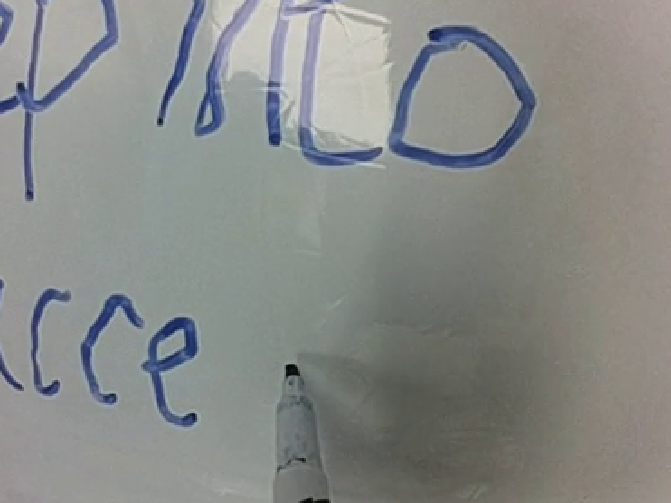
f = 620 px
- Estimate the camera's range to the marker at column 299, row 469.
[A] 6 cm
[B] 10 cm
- B
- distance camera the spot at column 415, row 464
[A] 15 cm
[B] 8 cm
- A
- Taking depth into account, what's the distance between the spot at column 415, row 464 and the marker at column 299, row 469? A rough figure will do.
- 5 cm
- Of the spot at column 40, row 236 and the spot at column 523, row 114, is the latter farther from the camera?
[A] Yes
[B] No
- B
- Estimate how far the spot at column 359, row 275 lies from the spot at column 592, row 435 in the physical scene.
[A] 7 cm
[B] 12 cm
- A
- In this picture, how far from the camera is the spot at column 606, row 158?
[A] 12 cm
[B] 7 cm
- A
